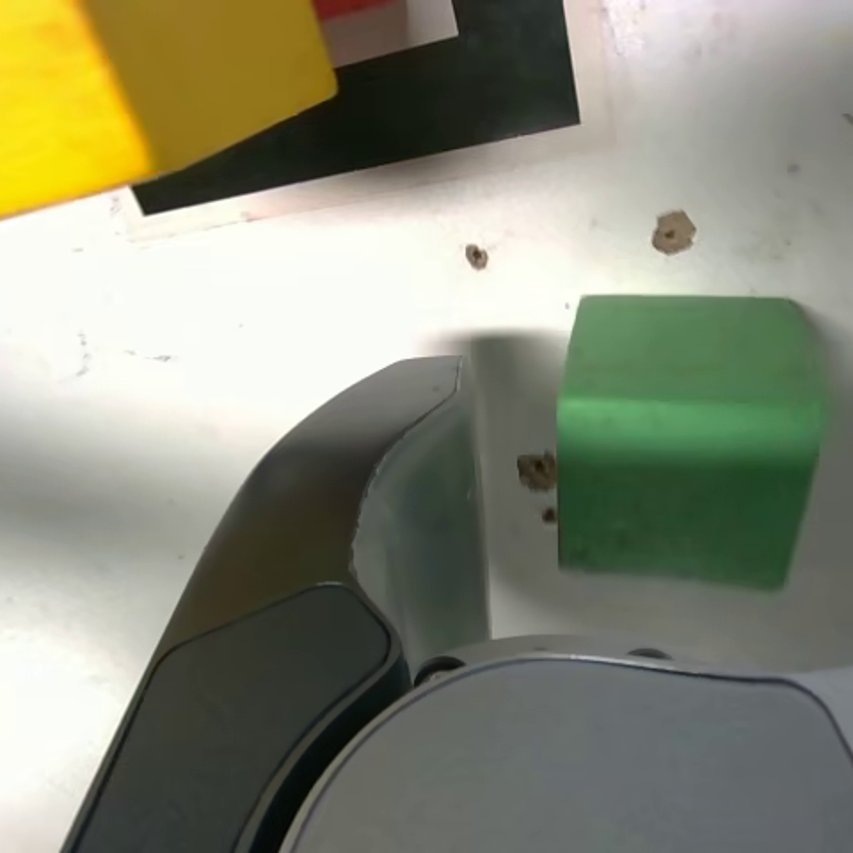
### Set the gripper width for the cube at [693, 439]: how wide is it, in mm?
roughly 39 millimetres

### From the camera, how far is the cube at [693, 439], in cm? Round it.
roughly 11 centimetres

